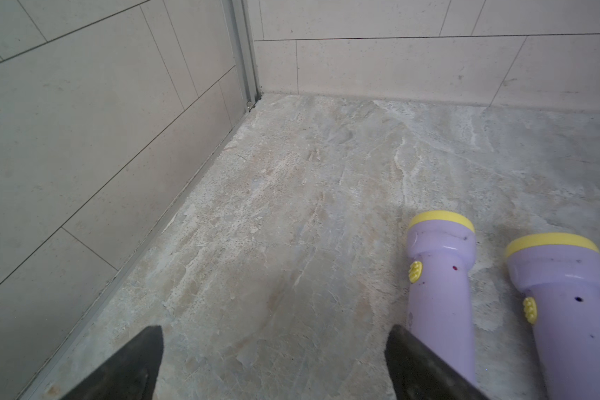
Operator: From the fingertips, how far forward (along the gripper axis) is the bumpy yellow button @ x=528, y=304?
1) 0.049 m
2) 0.033 m
Robot: 1
Operator: right shift needed to reach the bumpy yellow button @ x=528, y=304?
1) No
2) Yes
Robot: 2
